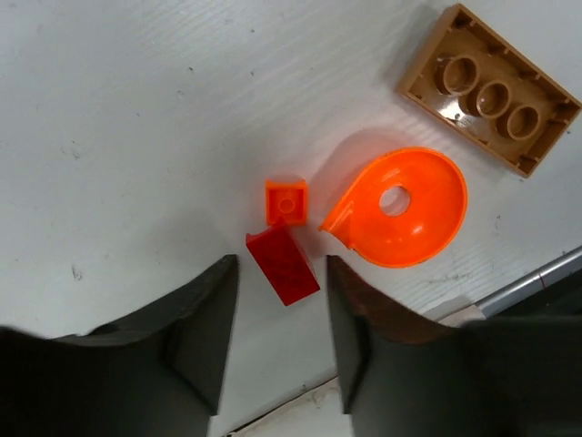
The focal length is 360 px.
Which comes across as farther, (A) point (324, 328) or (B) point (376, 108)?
(A) point (324, 328)

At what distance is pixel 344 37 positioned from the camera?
12.3 cm

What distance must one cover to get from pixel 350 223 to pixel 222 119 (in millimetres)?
61

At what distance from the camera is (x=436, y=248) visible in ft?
0.462

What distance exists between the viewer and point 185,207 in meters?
0.140

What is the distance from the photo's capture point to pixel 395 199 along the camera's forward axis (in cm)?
14.4

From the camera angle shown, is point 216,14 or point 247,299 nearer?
point 216,14

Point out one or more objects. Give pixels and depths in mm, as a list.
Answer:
- upturned brown brick (488, 89): 127 mm
- tiny orange square (286, 201): 136 mm
- red brick (283, 264): 137 mm

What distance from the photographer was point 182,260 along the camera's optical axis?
148 mm

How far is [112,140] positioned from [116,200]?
0.075 ft

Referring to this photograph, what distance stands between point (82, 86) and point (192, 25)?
0.043 m

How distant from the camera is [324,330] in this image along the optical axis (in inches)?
6.70

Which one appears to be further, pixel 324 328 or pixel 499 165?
pixel 324 328

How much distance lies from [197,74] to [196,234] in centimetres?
6.0

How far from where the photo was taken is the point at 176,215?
140 millimetres

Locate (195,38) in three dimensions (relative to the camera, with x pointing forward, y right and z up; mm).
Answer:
(118, -33, 62)

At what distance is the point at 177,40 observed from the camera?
118 millimetres

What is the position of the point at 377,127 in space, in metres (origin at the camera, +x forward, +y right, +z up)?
(0.136, 0.032, 0.037)
